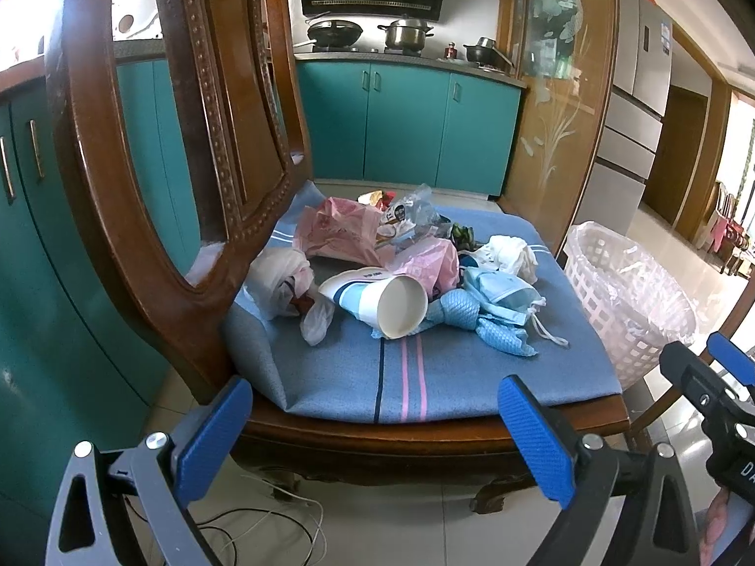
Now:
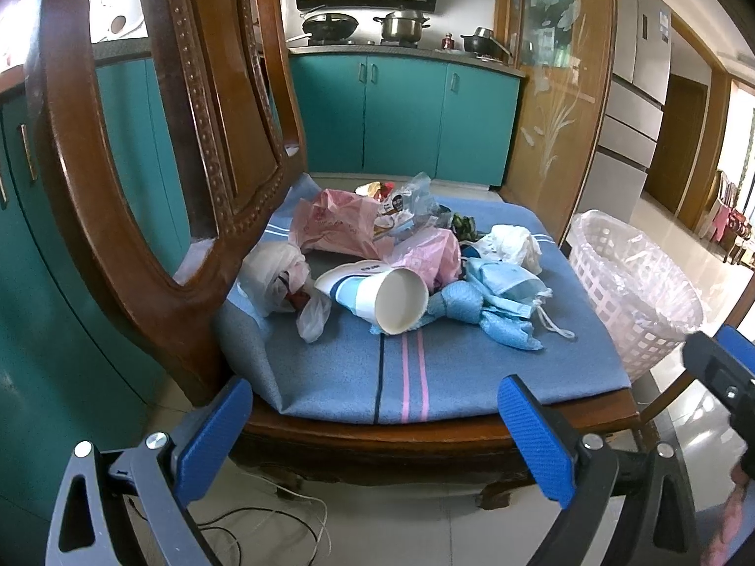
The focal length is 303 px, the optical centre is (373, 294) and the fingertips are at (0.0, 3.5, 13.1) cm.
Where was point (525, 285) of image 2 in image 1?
[520, 294]
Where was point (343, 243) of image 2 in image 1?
[346, 251]
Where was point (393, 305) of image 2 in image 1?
[395, 311]
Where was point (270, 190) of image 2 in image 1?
[277, 198]
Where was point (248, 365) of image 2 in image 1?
[254, 366]
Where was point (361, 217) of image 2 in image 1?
[364, 226]
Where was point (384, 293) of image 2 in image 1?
[386, 299]
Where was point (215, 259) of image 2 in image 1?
[224, 263]
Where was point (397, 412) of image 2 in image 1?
[397, 412]
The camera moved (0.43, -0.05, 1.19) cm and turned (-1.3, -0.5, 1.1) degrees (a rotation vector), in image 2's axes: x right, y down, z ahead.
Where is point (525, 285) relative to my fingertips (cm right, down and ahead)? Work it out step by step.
Match in image 1: (520, 294)
Lens distortion: small
Corrected for the turn = (520, 294) rotated by (1.3, 0.5, -1.1) degrees = (523, 284)
Parallax in x = 523 - 525 = -2 px, too small to triangulate
Depth by eye ≈ 27.0 cm
Right of the camera ≈ 14.9 cm
Down from the camera ≈ -0.9 cm
From the fingertips = (right, down, depth) - fingertips = (14.9, -0.9, 27.0) - (0.0, 3.5, 13.1) = (14.9, -4.4, 13.9) cm
Is that point where the fingertips would close? no
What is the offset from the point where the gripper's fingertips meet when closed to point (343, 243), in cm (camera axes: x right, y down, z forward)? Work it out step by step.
Match in image 1: (346, 251)
Lens distortion: small
Corrected for the turn = (346, 251) rotated by (1.3, 0.5, -1.1) degrees = (348, 245)
Parallax in x = 348 - 343 = 5 px, too small to triangulate
Depth by eye ≈ 33.5 cm
Right of the camera = (x - centre x) · depth / focal length = (343 - 373) · 33.5 / 303 = -3.3 cm
Down from the camera = (y - centre y) · depth / focal length = (243 - 294) · 33.5 / 303 = -5.6 cm
From the fingertips = (right, down, depth) - fingertips = (-3.3, -5.6, 33.5) - (0.0, 3.5, 13.1) = (-3.3, -9.1, 20.4) cm
Is that point where the fingertips would close? no
